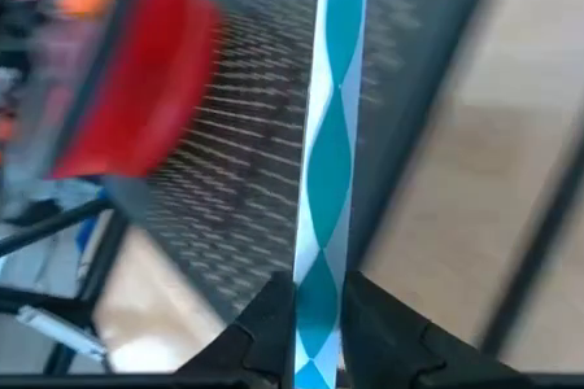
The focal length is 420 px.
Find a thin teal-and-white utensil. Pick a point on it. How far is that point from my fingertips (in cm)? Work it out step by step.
Where the fingertips would meet: at (314, 287), depth ≈ 10.9 cm
Thin teal-and-white utensil: at (326, 149), depth ≈ 9.7 cm
Ahead = object depth − fingertip depth = 9.7 − 10.9 = -1.2 cm
Right of the fingertips ≈ 0.2 cm
Down from the fingertips ≈ -3.4 cm
Total distance = √(ahead² + right² + down²) = √((-1.2)² + 0.2² + (-3.4)²) = 3.6 cm
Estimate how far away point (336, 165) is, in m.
0.10
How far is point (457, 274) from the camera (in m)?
0.25
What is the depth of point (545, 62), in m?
0.24
